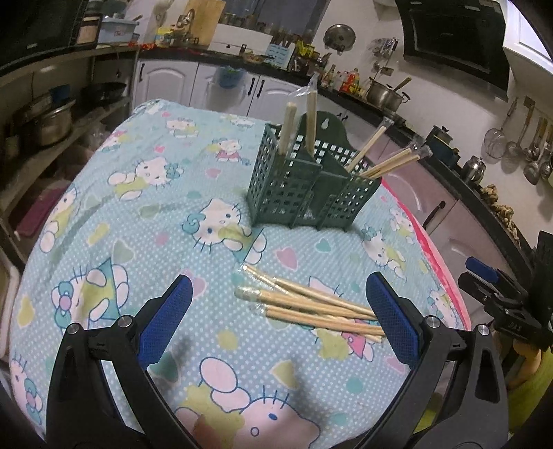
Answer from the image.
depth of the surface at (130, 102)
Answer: Looks like 38.9 inches.
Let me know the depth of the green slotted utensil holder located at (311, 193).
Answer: Looks like 11.3 inches.
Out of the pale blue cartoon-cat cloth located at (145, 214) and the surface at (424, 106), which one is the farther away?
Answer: The surface at (424, 106) is more distant.
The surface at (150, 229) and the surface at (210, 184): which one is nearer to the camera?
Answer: The surface at (150, 229) sits closer.
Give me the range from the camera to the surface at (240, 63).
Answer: Looks like 42.2 inches.
